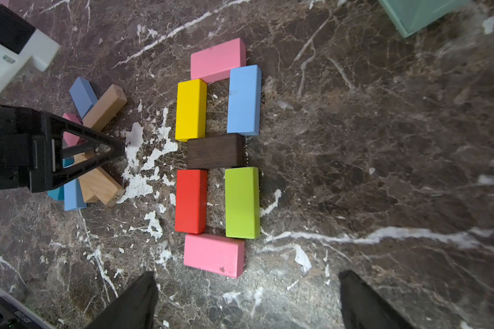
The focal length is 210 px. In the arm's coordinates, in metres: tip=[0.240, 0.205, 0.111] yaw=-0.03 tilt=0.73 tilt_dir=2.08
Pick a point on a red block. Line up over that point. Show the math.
Red block: pixel (191, 179)
Where the gripper would land: (294, 242)
Error right in the picture ~ -0.101 m
Error up in the picture ~ 0.053 m
Picture right, in the arm's axes = (cos(yaw), sin(yaw)) = (cos(-0.03), sin(-0.03)) = (1.000, -0.030)
Picture up, in the arm's axes = (-sin(yaw), cos(yaw)) = (0.030, 1.000)
Move = error right * picture right + error up * picture up = -0.101 * (1.000, -0.030) + 0.053 * (0.030, 1.000) = (-0.099, 0.056) m
Target = tip + move = (0.240, 0.205) + (-0.099, 0.056) = (0.141, 0.261) m
Length of the move = sqrt((-0.099)**2 + 0.056**2) = 0.114 m
Lined up already (within 0.02 m)? 0.114 >= 0.02, so no
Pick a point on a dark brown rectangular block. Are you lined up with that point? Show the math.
Dark brown rectangular block: pixel (214, 152)
Where the gripper would land: (294, 242)
Error right in the picture ~ -0.072 m
Error up in the picture ~ 0.078 m
Picture right, in the arm's axes = (cos(yaw), sin(yaw)) = (cos(-0.03), sin(-0.03)) = (1.000, -0.030)
Picture up, in the arm's axes = (-sin(yaw), cos(yaw)) = (0.030, 1.000)
Move = error right * picture right + error up * picture up = -0.072 * (1.000, -0.030) + 0.078 * (0.030, 1.000) = (-0.070, 0.080) m
Target = tip + move = (0.240, 0.205) + (-0.070, 0.080) = (0.170, 0.285) m
Length of the move = sqrt((-0.070)**2 + 0.080**2) = 0.106 m
Lined up (within 0.02 m)? 0.106 >= 0.02, so no
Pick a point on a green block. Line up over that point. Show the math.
Green block: pixel (241, 183)
Where the gripper would land: (294, 242)
Error right in the picture ~ -0.043 m
Error up in the picture ~ 0.049 m
Picture right, in the arm's axes = (cos(yaw), sin(yaw)) = (cos(-0.03), sin(-0.03)) = (1.000, -0.030)
Picture up, in the arm's axes = (-sin(yaw), cos(yaw)) = (0.030, 1.000)
Move = error right * picture right + error up * picture up = -0.043 * (1.000, -0.030) + 0.049 * (0.030, 1.000) = (-0.042, 0.050) m
Target = tip + move = (0.240, 0.205) + (-0.042, 0.050) = (0.198, 0.255) m
Length of the move = sqrt((-0.042)**2 + 0.050**2) = 0.065 m
Lined up already (within 0.02 m)? 0.065 >= 0.02, so no
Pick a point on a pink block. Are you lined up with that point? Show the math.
Pink block: pixel (212, 62)
Where the gripper would land: (294, 242)
Error right in the picture ~ -0.076 m
Error up in the picture ~ 0.165 m
Picture right, in the arm's axes = (cos(yaw), sin(yaw)) = (cos(-0.03), sin(-0.03)) = (1.000, -0.030)
Picture up, in the arm's axes = (-sin(yaw), cos(yaw)) = (0.030, 1.000)
Move = error right * picture right + error up * picture up = -0.076 * (1.000, -0.030) + 0.165 * (0.030, 1.000) = (-0.071, 0.167) m
Target = tip + move = (0.240, 0.205) + (-0.071, 0.167) = (0.169, 0.372) m
Length of the move = sqrt((-0.071)**2 + 0.167**2) = 0.181 m
Lined up (within 0.02 m)? 0.181 >= 0.02, so no
